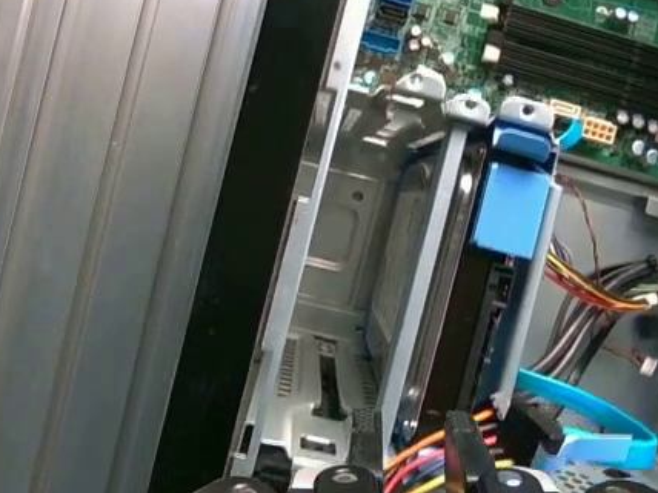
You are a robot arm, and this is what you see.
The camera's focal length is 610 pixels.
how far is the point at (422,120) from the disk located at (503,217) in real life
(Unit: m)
0.053
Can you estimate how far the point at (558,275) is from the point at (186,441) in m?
0.187
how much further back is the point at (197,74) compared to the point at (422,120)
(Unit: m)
0.122
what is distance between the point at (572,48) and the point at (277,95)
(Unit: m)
0.224
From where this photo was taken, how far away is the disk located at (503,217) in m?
0.189
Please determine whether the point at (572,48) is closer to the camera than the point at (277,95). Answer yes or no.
No.
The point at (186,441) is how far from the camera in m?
0.176
